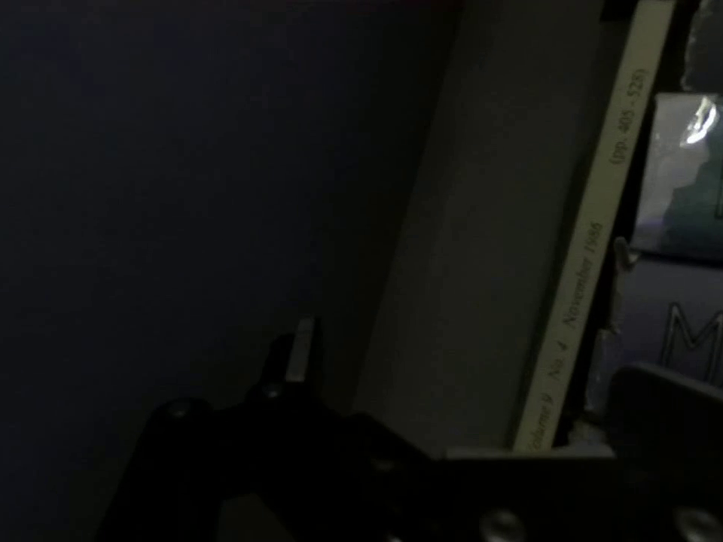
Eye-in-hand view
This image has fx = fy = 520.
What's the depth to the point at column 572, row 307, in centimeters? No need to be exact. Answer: Approximately 13 centimeters.
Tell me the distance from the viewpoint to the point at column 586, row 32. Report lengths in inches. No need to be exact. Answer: Approximately 11 inches.
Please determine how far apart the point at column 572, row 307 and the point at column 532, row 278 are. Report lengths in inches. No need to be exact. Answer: Approximately 6 inches.
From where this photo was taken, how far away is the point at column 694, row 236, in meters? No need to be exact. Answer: Approximately 0.12 meters.
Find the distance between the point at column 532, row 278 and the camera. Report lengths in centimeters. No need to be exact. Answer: Approximately 29 centimeters.
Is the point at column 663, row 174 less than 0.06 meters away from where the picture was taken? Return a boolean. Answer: False
